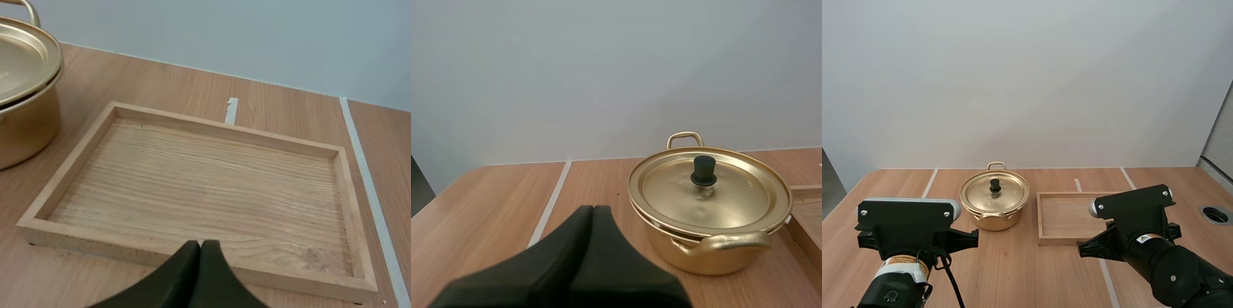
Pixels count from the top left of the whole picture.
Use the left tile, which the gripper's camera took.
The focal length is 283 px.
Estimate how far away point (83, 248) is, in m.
0.21
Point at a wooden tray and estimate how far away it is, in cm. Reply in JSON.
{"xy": [203, 178], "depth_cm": 26.9}
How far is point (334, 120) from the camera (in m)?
0.39
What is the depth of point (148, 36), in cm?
39.6
